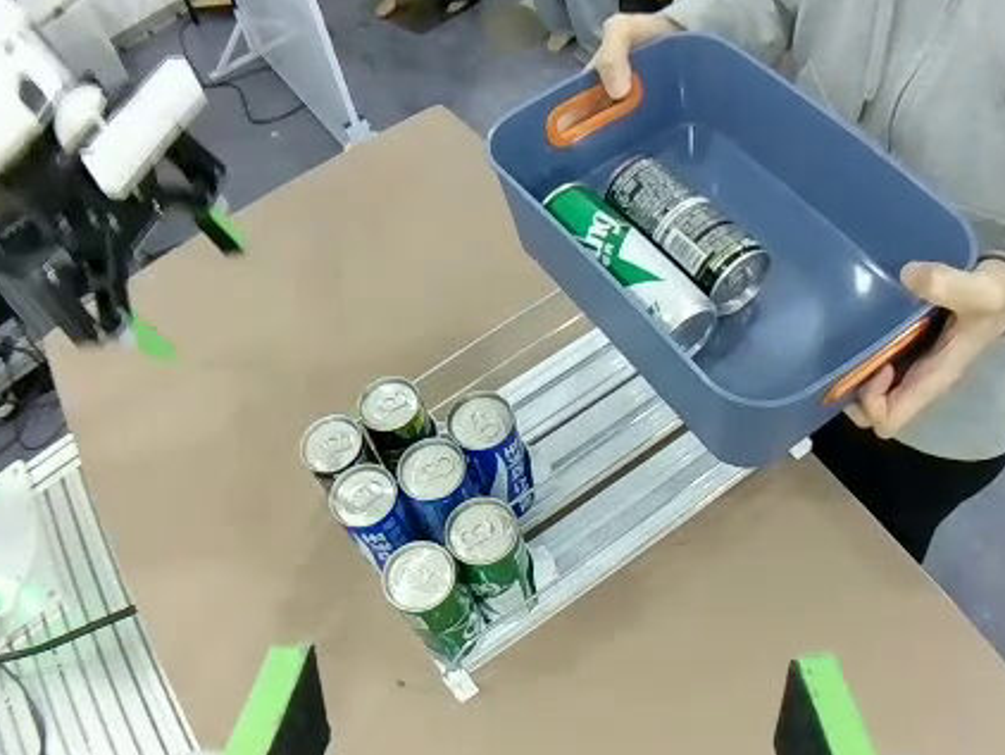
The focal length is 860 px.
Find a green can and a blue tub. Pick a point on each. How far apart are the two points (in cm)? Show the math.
Green can: at (425, 589), depth ≈ 57.8 cm
Blue tub: at (841, 220), depth ≈ 53.5 cm
Offset across the image ≈ 37.4 cm
Depth offset = 57.8 - 53.5 = 4.3 cm
Total distance = √(offset across the image² + depth offset²) = √(37.4² + 4.3²) = 37.6 cm
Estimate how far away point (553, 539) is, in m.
0.732
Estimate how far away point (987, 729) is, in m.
0.604
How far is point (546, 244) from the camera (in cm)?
54.8
